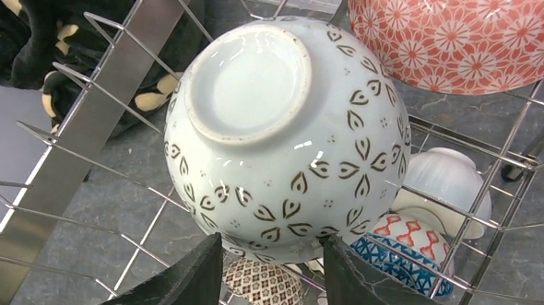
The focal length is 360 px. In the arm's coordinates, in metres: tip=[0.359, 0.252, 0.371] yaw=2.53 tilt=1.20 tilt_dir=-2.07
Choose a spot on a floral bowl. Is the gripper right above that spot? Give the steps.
Floral bowl: at (288, 135)
Going straight down, the gripper lands at: (272, 246)
Offset right in the image ≈ 0.016 m
Offset up in the image ≈ 0.032 m
Image right, in the arm's axes = (cos(yaw), sin(yaw)) = (cos(2.53), sin(2.53)) = (-0.819, 0.574)
Image up, in the arm's axes = (-sin(yaw), cos(yaw)) = (-0.574, -0.819)
Move = offset right * image right + offset up * image up = 0.016 * (-0.819, 0.574) + 0.032 * (-0.574, -0.819) = (-0.031, -0.017) m
New position = tip + move = (0.359, 0.252) + (-0.031, -0.017) = (0.328, 0.235) m
Length of the move = sqrt((-0.031)^2 + (-0.017)^2) = 0.035 m
Lined up (within 0.02 m)? 0.035 >= 0.02, so no
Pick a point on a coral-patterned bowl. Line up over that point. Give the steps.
Coral-patterned bowl: at (447, 38)
Going straight down, the gripper lands at: (272, 246)
Offset right in the image ≈ 0.076 m
Offset up in the image ≈ 0.078 m
Image right, in the arm's axes = (cos(yaw), sin(yaw)) = (cos(2.53), sin(2.53)) = (-0.819, 0.574)
Image up, in the arm's axes = (-sin(yaw), cos(yaw)) = (-0.574, -0.819)
Move = offset right * image right + offset up * image up = 0.076 * (-0.819, 0.574) + 0.078 * (-0.574, -0.819) = (-0.107, -0.020) m
New position = tip + move = (0.359, 0.252) + (-0.107, -0.020) = (0.252, 0.232) m
Length of the move = sqrt((-0.107)^2 + (-0.020)^2) = 0.109 m
Lined up already (within 0.02 m)? 0.109 >= 0.02, so no
